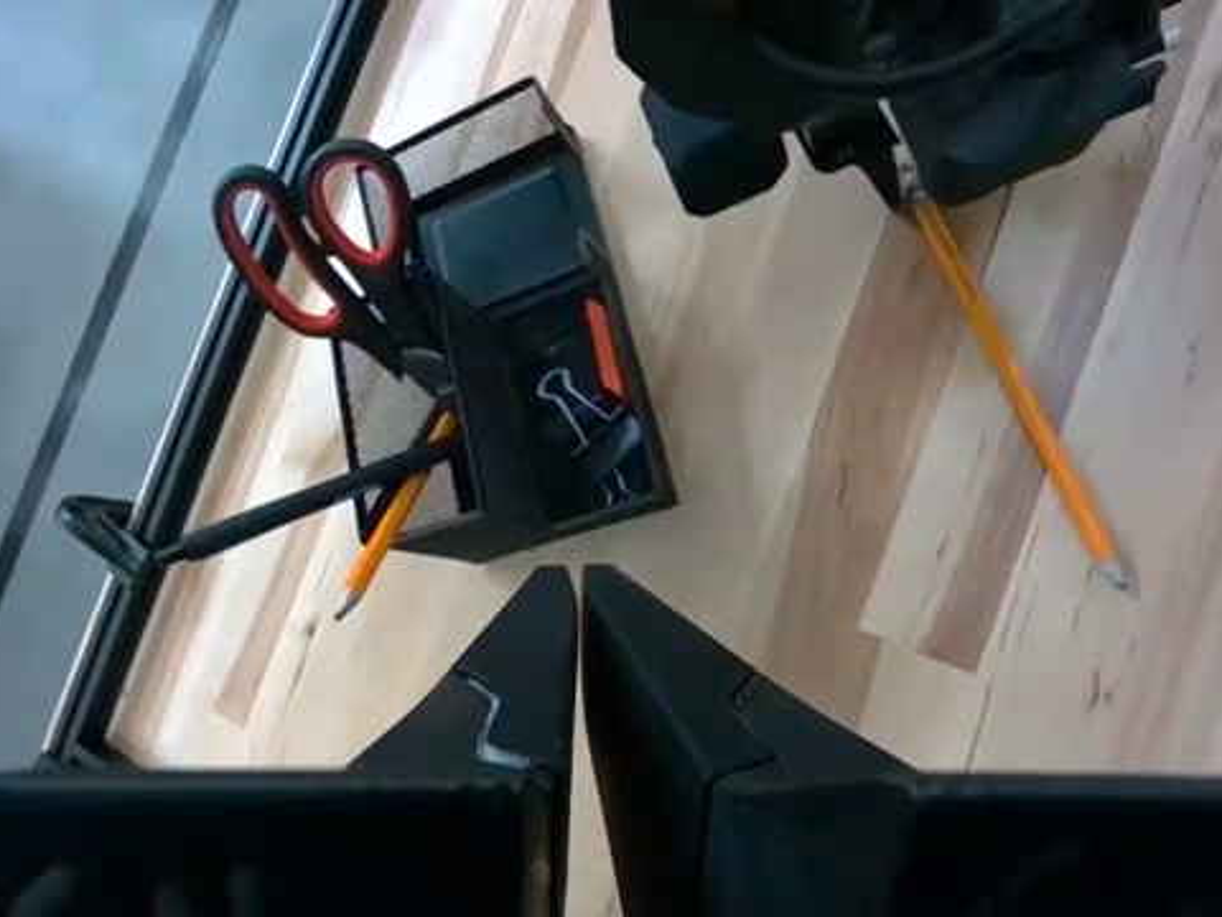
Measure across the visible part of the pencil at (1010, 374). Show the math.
Real size ≈ 17.6 cm
Edge pixels: (916, 196), (1125, 590)
Size in pixels = √((1125 - 916)² + (590 - 196)²) = 446 px
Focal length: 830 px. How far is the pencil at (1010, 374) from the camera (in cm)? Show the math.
Depth = focal length · real size / size in pixels = 830 · 17.6 / 446 = 32.8 cm
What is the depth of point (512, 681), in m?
0.07
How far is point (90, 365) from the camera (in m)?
1.83
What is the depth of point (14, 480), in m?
1.86
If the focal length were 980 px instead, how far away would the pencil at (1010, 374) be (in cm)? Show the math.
Depth = focal length · real size / size in pixels = 980 · 17.6 / 446 = 38.7 cm
